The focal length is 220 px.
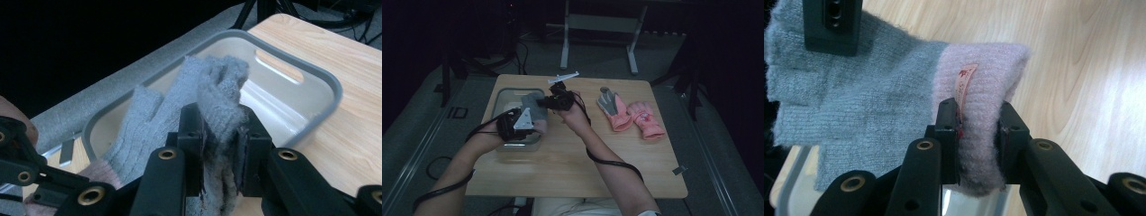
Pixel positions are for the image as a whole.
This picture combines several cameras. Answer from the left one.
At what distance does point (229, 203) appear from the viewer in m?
0.09

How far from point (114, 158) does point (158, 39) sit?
1.32m

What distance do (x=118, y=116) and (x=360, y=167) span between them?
31.1 cm

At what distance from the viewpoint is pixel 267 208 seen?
0.07m

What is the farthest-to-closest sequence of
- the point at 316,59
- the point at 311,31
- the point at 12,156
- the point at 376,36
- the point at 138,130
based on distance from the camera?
the point at 376,36, the point at 311,31, the point at 316,59, the point at 138,130, the point at 12,156

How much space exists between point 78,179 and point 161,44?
1355 millimetres

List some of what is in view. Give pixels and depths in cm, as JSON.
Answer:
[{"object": "bin", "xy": [325, 82], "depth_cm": 23.7}]

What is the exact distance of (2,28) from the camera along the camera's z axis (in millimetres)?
939

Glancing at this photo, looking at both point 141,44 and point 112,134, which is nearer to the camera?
point 112,134

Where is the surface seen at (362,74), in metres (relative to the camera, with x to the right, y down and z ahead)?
(0.264, -0.051, 0.326)

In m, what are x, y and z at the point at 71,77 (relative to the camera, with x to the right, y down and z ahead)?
(-0.677, -0.171, 1.227)

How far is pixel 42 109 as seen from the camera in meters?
1.23

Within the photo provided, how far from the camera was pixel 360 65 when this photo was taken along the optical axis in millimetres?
338

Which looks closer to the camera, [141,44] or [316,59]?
[316,59]

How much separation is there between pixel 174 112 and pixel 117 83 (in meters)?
1.30

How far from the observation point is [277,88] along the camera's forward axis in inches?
12.48

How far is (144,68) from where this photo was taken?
1.36 metres

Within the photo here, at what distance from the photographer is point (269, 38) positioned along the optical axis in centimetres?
42.7
